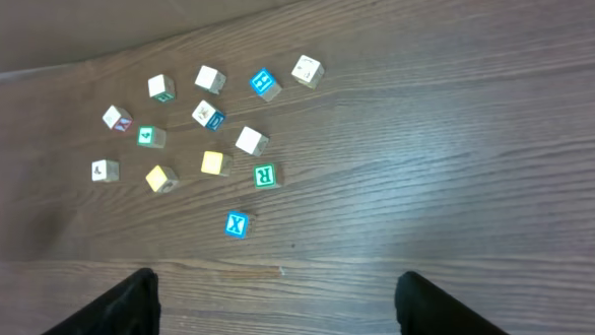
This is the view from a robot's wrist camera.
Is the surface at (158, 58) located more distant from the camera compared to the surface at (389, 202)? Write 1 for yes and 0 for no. 1
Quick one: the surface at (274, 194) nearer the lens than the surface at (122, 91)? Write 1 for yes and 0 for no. 1
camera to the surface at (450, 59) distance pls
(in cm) 41
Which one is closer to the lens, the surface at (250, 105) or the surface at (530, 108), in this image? surface at (530, 108)
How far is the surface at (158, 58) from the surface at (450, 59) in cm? 46
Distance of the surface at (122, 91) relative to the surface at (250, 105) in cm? 26
